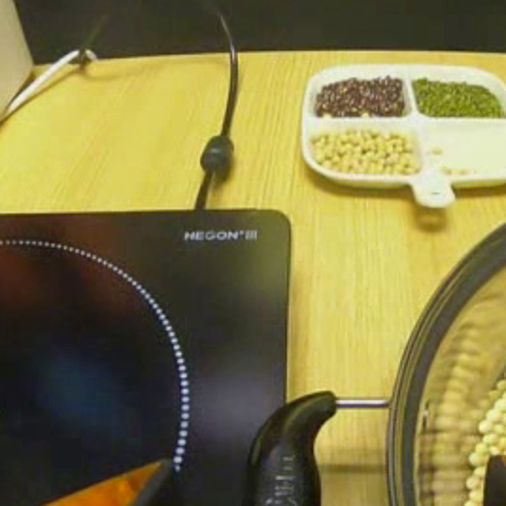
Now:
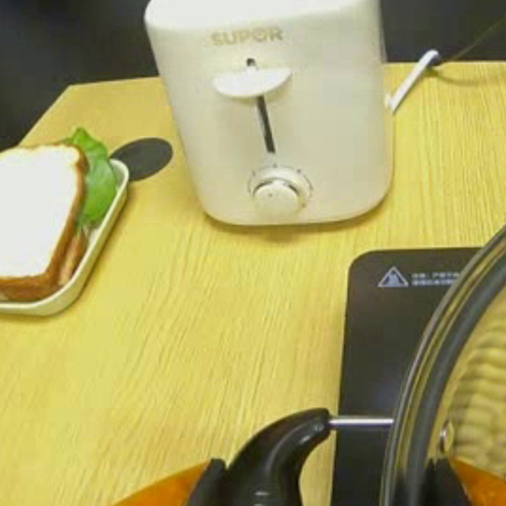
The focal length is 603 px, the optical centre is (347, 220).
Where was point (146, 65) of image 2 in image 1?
out of view
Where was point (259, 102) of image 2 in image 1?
out of view
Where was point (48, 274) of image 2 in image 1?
out of view
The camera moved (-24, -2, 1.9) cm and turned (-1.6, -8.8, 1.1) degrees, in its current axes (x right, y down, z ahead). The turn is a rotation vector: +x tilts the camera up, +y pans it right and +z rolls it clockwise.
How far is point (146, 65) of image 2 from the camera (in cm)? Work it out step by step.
In image 1: out of view, so can't triangulate
Depth ≈ 57.6 cm
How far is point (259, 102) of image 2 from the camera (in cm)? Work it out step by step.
In image 1: out of view, so can't triangulate
Depth ≈ 28.6 cm
